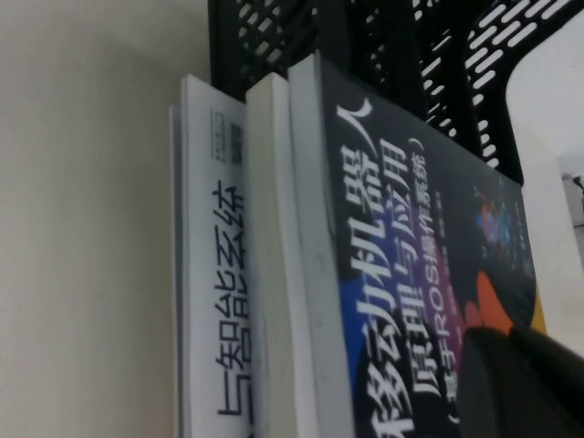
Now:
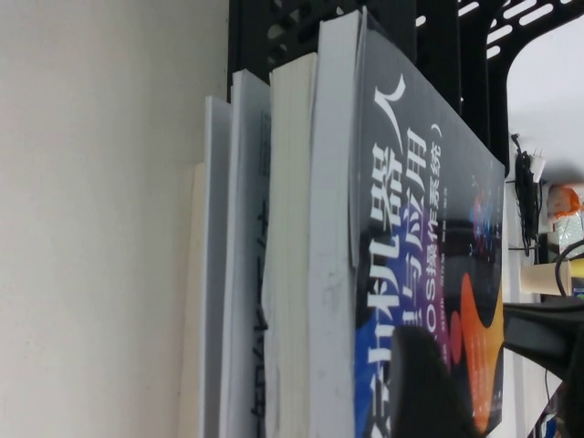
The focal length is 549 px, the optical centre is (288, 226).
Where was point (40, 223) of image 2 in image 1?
[39, 220]
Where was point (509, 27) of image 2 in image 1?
[500, 51]
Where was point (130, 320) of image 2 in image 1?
[124, 312]
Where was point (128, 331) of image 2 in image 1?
[123, 321]
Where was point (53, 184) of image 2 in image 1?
[52, 190]
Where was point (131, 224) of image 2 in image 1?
[126, 229]
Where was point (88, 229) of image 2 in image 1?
[84, 229]
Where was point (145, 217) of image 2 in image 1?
[140, 224]
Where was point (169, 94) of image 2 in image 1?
[164, 124]
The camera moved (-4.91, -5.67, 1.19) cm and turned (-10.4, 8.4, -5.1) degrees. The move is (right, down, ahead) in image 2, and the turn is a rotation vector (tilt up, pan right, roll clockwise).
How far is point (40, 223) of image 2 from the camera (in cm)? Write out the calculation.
In image 1: (39, 220)
Lens distortion: small
Without the rotation = (39, 220) rotated by (10.4, -8.4, 5.1) degrees = (-67, 85)
Disparity in y = 85 - 223 = -138 px
Pixels from centre = 85 - 226 = -141 px
Depth = (focal length * move down - pixels from centre * move ahead) / disparity = (549 * (-5.67) - (-141) * 1.19) / (-138) = (-3112.83 - (-167.79)) / (-138) = -2945.04 / (-138) = 21.3 cm
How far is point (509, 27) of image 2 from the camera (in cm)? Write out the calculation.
In image 1: (500, 51)
Lens distortion: small
Without the rotation = (500, 51) rotated by (10.4, -8.4, 5.1) degrees = (443, -38)
Disparity in x = 443 - 509 = -66 px
Pixels from centre = 443 - 288 = 155 px
Depth = (focal length * move right - pixels from centre * move ahead) / disparity = (549 * (-4.91) - 155 * 1.19) / (-66) = (-2695.59 - 184.45) / (-66) = -2880.04 / (-66) = 43.6 cm
